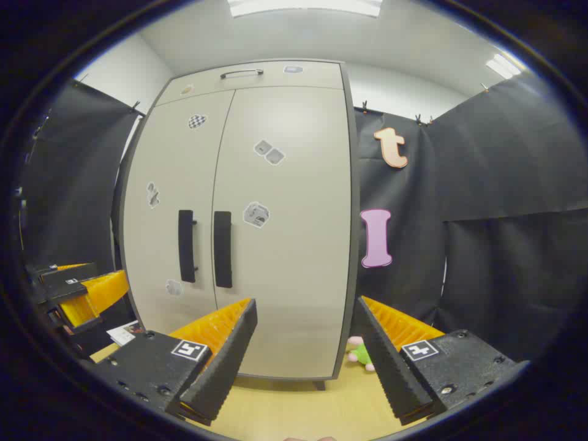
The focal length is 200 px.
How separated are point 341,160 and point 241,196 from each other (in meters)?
0.198

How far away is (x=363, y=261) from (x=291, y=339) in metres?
0.673

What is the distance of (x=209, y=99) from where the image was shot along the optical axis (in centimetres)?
34.8

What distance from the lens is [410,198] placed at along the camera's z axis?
89.8cm

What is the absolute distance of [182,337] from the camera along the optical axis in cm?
7.8

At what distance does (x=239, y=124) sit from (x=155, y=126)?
0.251 metres

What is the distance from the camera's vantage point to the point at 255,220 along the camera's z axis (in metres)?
0.338

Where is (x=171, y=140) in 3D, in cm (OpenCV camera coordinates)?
(-27.9, -20.5, 34.3)

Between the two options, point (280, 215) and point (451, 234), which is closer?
point (280, 215)

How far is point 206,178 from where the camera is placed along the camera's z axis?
340mm

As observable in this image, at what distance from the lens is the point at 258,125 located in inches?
13.54

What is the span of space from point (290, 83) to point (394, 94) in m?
1.186

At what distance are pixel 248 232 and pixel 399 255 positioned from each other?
0.842 metres

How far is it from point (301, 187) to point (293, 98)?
23.5cm

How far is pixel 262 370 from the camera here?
323 millimetres

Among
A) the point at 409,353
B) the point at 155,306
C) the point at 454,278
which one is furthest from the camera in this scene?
the point at 454,278

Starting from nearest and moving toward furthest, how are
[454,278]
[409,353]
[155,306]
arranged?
1. [409,353]
2. [155,306]
3. [454,278]

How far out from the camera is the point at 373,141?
0.931 meters

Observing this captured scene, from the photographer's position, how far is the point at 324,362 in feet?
1.059

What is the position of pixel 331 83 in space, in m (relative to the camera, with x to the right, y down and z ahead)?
(0.081, -0.369, 0.349)

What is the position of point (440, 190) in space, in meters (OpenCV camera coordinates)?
(0.856, -0.211, 0.908)

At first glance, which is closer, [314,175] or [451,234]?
[314,175]

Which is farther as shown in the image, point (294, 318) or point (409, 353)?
point (294, 318)
